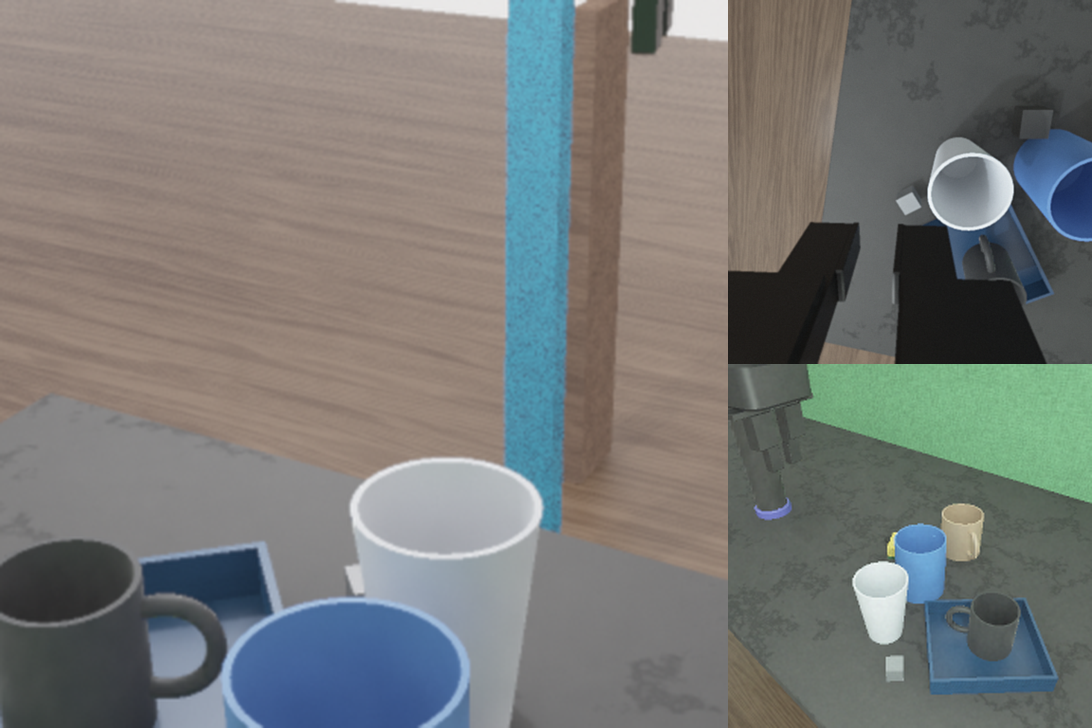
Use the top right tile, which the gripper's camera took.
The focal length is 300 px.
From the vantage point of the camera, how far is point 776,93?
3.912ft

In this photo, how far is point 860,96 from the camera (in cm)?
37.6

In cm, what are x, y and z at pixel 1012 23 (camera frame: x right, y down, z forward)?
(11.6, -17.9, 34.1)

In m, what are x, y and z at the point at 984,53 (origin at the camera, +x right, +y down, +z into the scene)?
(0.087, -0.151, 0.353)

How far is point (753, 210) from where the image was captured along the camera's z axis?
1.40 meters

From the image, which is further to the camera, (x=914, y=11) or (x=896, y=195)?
(x=896, y=195)

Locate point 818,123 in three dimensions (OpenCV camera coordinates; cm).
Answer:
(-38.2, -24.3, 123.3)

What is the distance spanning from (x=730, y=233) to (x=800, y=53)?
939 millimetres

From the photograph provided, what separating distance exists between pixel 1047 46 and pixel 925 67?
0.14 meters

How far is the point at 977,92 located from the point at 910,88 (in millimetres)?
82

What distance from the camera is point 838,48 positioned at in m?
1.12

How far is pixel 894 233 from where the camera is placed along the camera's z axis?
0.45 meters

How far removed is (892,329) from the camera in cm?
52.4

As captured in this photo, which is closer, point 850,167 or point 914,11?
point 914,11

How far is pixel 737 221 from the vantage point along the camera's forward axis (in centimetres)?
142.6

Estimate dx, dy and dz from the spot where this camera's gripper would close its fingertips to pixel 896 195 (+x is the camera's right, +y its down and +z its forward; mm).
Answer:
(-8, 2, 320)

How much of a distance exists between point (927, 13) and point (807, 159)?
3.508ft

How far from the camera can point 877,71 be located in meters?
0.36

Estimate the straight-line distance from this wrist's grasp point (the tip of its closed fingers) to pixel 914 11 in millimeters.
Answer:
323

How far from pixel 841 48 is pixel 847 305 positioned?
95.8 cm

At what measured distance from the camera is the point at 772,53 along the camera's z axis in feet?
3.73

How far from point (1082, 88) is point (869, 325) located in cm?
48.5
